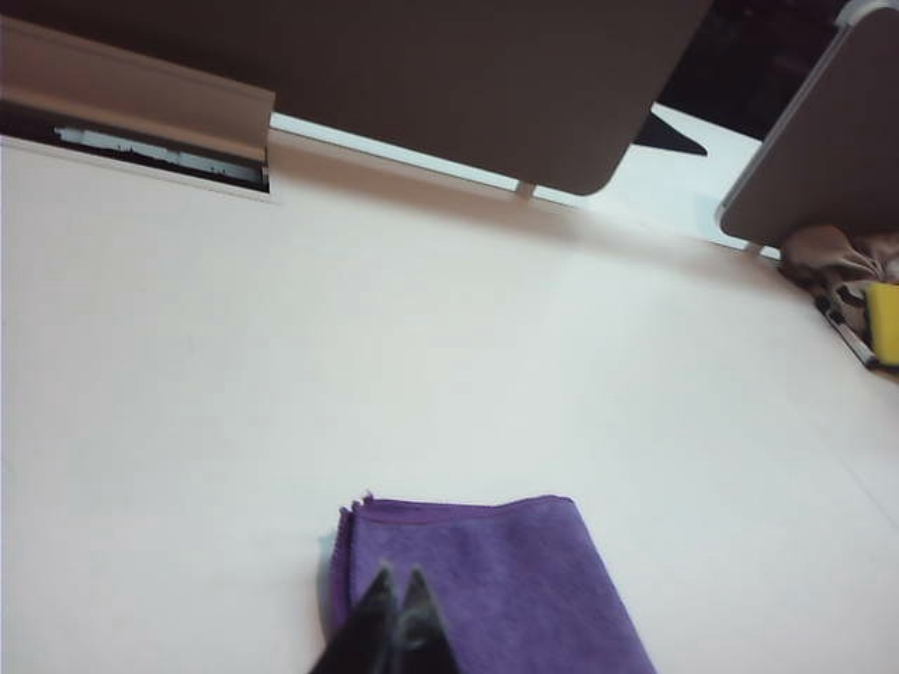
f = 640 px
the cloth at pixel (528, 600) left/right of gripper = right
gripper approach offset of the cloth at pixel (528, 600) (mm) = 162
